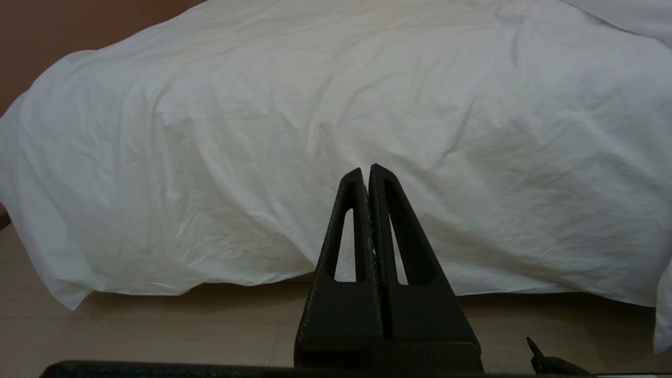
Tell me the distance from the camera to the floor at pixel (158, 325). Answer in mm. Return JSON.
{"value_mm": 898}

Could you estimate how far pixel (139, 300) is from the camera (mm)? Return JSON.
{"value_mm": 969}

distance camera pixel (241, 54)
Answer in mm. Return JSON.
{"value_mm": 643}

